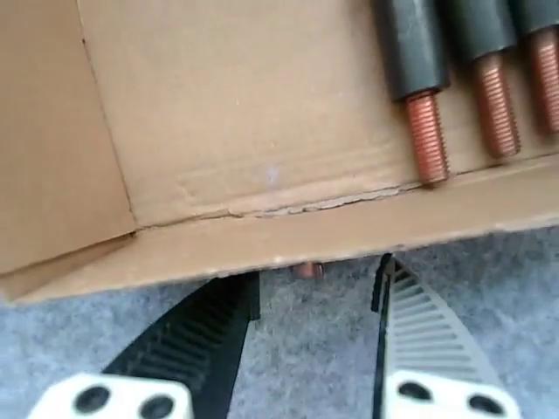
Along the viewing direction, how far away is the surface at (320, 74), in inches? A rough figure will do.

It's 5 in away.

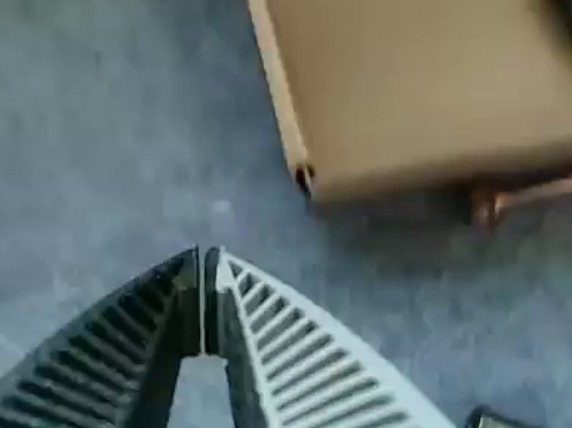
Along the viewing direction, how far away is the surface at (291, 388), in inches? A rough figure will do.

It's 4 in away.

